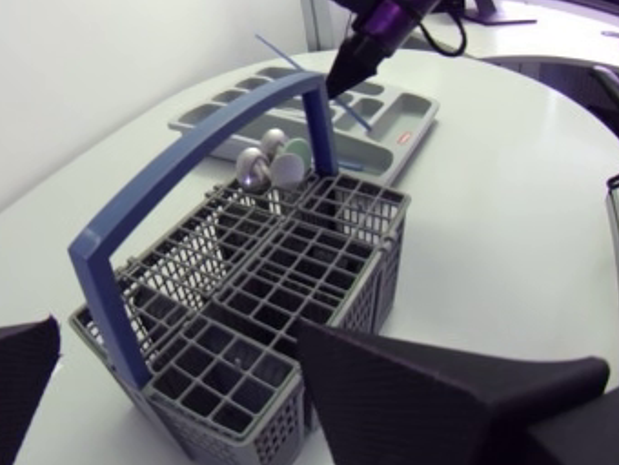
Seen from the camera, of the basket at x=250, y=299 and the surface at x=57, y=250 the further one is the surface at x=57, y=250.
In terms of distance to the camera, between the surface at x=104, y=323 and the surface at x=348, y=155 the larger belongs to the surface at x=348, y=155.
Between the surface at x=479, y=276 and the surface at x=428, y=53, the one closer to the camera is the surface at x=479, y=276.
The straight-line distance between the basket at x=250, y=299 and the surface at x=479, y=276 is 27 cm.
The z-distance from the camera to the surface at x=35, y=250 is 47 cm.
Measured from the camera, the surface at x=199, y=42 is 93 cm away.
